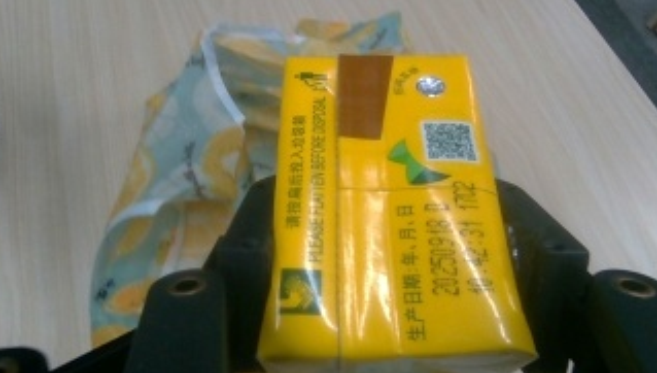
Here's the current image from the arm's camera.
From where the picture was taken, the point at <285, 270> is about 76 millimeters away.
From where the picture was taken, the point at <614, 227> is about 338 millimeters away.
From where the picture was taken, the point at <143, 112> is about 330 millimeters away.
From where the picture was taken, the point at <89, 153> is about 310 millimeters away.
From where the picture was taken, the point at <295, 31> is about 383 millimeters away.
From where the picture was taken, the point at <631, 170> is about 364 millimeters away.
